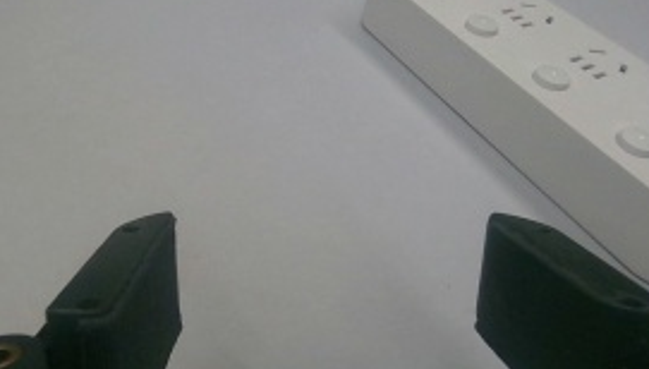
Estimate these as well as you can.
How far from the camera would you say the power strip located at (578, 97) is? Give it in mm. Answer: Roughly 215 millimetres
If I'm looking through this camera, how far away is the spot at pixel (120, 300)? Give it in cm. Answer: Roughly 6.7 centimetres
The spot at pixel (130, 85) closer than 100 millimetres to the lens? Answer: No
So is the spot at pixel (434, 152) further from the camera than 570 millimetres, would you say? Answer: No
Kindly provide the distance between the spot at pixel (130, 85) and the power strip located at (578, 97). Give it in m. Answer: Roughly 0.188 metres
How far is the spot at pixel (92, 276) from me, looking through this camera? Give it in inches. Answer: Roughly 2.9 inches
